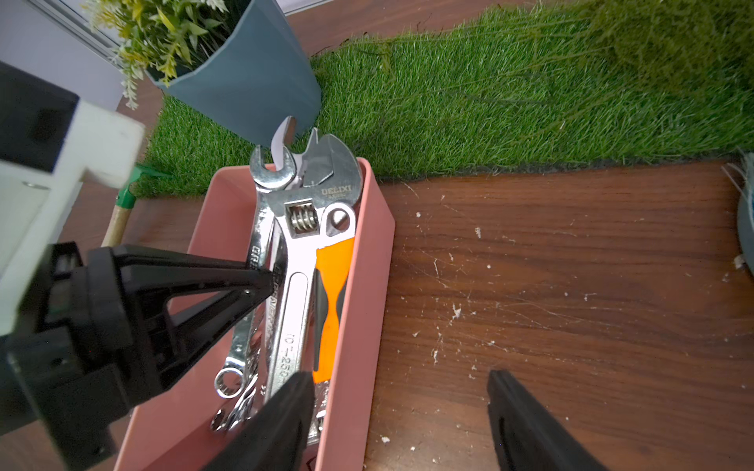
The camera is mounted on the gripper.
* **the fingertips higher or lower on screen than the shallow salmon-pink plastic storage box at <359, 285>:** lower
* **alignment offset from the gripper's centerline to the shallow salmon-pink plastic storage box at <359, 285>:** left 2 centimeters / down 2 centimeters
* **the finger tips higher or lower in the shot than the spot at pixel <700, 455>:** higher
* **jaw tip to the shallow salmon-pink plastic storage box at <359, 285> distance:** 9 centimeters
